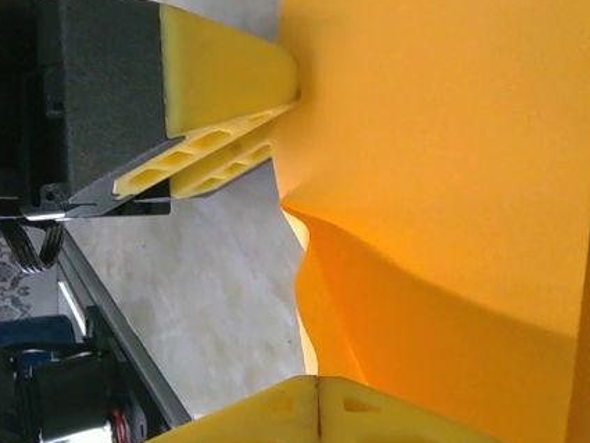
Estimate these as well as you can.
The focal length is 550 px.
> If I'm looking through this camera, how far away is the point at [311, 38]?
17.5 centimetres.
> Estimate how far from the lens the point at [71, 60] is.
14.5 centimetres.
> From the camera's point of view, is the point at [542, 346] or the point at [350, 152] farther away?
The point at [350, 152].
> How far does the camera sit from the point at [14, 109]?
15.7 centimetres.
